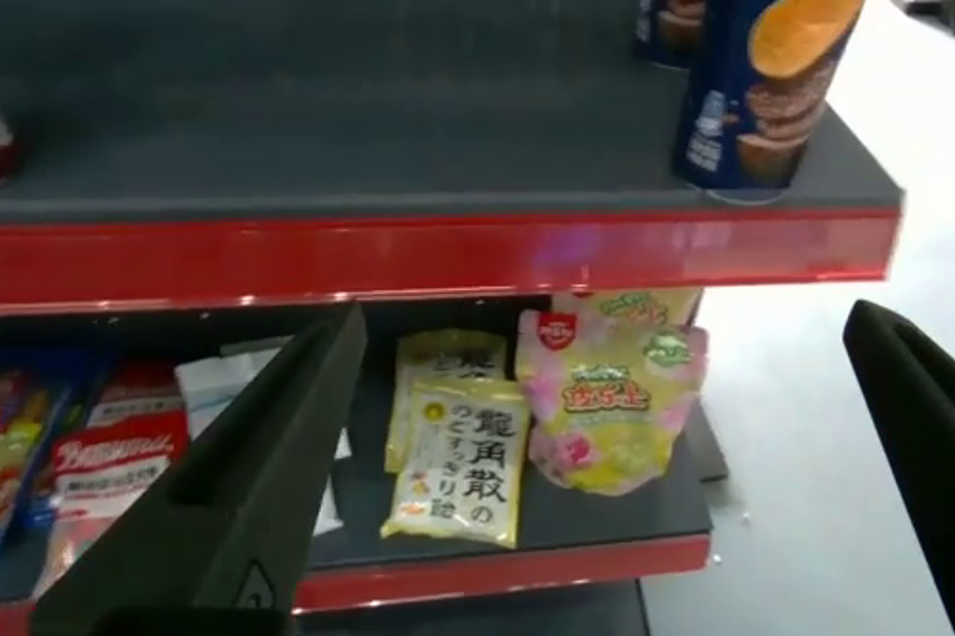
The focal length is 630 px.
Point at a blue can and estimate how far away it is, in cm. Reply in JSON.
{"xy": [774, 41], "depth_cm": 25.4}
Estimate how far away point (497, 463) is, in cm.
66.8
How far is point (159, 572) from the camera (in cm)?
6.7
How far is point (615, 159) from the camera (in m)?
0.329
